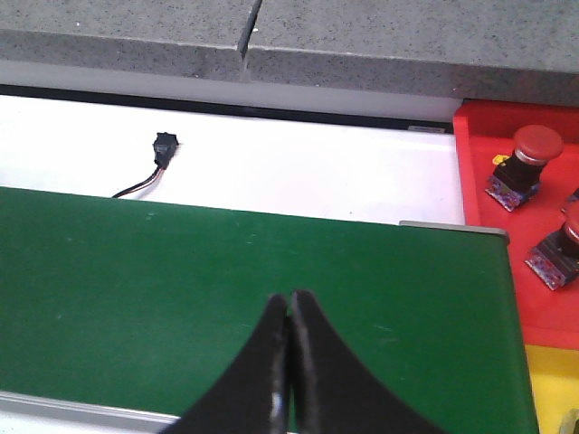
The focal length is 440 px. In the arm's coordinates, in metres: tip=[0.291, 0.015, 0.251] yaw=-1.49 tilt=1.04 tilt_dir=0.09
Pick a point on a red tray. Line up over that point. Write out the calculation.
Red tray: pixel (485, 124)
Going straight down, the gripper lands: below the image
Offset right in the image ~ 0.194 m
Offset up in the image ~ 0.302 m
Image right, in the arm's axes = (cos(yaw), sin(yaw)) = (cos(-1.49), sin(-1.49)) = (0.081, -0.997)
Image up, in the arm's axes = (-sin(yaw), cos(yaw)) = (0.997, 0.081)
Move = offset right * image right + offset up * image up = 0.194 * (0.081, -0.997) + 0.302 * (0.997, 0.081) = (0.317, -0.169) m
New position = tip + move = (0.291, 0.015) + (0.317, -0.169) = (0.608, -0.154) m
Distance to move = sqrt(0.317**2 + (-0.169)**2) = 0.359 m
Lined up before moving (within 0.02 m)? 0.359 >= 0.02, so no
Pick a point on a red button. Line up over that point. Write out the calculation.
Red button: pixel (537, 142)
Going straight down, the gripper lands: below the image
Offset right in the image ~ 0.196 m
Offset up in the image ~ 0.218 m
Image right, in the arm's axes = (cos(yaw), sin(yaw)) = (cos(-1.49), sin(-1.49)) = (0.081, -0.997)
Image up, in the arm's axes = (-sin(yaw), cos(yaw)) = (0.997, 0.081)
Move = offset right * image right + offset up * image up = 0.196 * (0.081, -0.997) + 0.218 * (0.997, 0.081) = (0.233, -0.178) m
New position = tip + move = (0.291, 0.015) + (0.233, -0.178) = (0.524, -0.163) m
Distance to move = sqrt(0.233**2 + (-0.178)**2) = 0.293 m
Lined up before moving (within 0.02 m)? 0.293 >= 0.02, so no
